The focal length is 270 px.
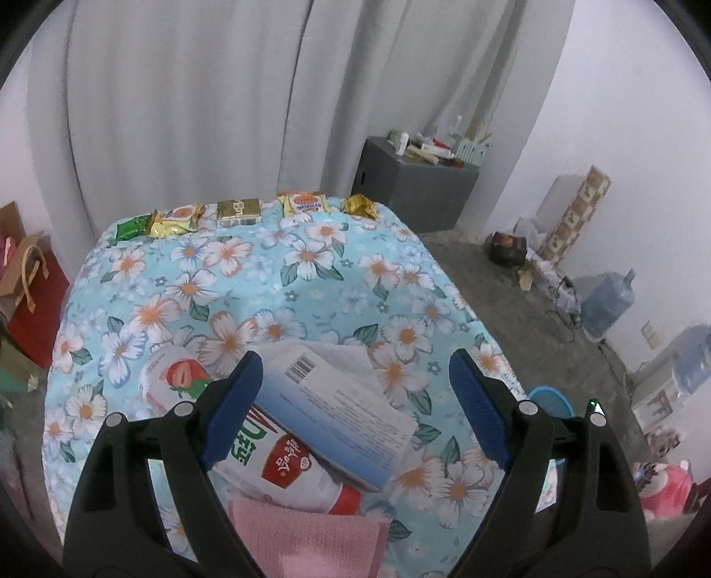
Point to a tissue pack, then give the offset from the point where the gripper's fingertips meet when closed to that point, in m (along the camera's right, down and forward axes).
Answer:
(338, 414), offset (-0.015, 0.071, 0.072)

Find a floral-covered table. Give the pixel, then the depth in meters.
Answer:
(311, 267), 0.351 meters

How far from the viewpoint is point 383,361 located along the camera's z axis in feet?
0.93

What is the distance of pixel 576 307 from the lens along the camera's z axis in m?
1.24

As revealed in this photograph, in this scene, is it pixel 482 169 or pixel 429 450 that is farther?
pixel 482 169

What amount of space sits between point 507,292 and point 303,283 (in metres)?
1.25

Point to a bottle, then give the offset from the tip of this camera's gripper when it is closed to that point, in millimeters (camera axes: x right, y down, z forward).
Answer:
(285, 463), offset (-48, 87, 20)

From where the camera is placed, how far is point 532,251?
56.02 inches

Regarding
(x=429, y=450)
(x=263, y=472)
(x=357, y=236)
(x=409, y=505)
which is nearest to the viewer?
(x=263, y=472)

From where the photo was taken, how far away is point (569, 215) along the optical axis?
4.083 feet

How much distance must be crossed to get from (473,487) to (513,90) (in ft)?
5.45

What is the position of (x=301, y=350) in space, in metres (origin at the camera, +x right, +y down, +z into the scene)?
(-0.050, 0.061, 0.238)

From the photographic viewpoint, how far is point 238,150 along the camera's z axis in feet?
2.88

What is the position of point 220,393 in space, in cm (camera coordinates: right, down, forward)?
(-4.7, 3.8, 7.9)

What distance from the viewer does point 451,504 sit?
0.18 metres

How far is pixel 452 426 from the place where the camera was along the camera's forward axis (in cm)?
24.2

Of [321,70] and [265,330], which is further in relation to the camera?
[321,70]

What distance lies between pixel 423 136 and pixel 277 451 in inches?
56.85

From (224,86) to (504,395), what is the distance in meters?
1.05

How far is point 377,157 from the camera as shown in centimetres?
114.5
